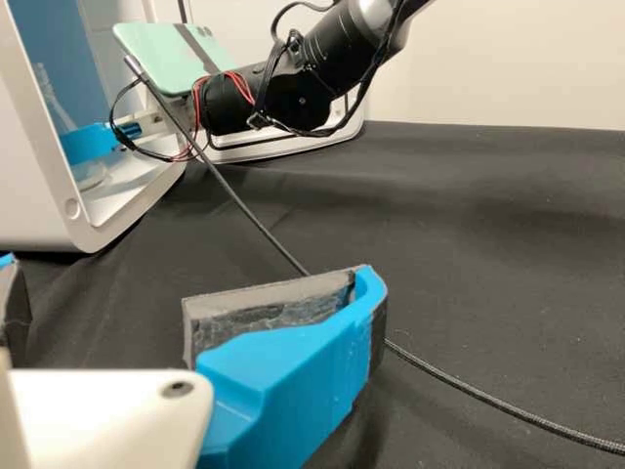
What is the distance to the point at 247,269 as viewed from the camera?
1.236ft

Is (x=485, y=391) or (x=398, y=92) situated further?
(x=398, y=92)

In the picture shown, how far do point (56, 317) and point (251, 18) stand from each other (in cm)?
45.5

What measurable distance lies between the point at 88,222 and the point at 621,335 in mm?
415

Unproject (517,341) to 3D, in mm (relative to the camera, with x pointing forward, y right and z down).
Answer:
(284, 133, 68)

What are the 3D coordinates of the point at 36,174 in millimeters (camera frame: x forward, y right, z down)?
(338, -208, -47)

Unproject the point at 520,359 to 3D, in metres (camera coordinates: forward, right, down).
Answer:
(0.271, 0.129, 0.075)

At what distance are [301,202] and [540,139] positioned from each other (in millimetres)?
356

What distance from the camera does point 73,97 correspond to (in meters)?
0.49

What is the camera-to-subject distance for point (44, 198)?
0.35 meters

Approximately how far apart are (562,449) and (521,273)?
0.504ft

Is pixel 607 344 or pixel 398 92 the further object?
pixel 398 92

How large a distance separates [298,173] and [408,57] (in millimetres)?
295

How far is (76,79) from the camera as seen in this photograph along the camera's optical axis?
0.50 m

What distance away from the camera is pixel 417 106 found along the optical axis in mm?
717

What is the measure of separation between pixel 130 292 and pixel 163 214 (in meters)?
0.14

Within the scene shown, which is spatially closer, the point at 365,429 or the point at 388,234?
the point at 365,429

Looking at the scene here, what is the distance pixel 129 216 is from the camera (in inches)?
17.77

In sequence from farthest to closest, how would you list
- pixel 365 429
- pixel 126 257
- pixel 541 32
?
pixel 541 32
pixel 126 257
pixel 365 429

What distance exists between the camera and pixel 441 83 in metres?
0.69

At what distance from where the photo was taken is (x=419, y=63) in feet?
2.26

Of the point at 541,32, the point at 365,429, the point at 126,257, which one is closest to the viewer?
the point at 365,429

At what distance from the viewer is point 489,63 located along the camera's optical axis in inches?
25.53
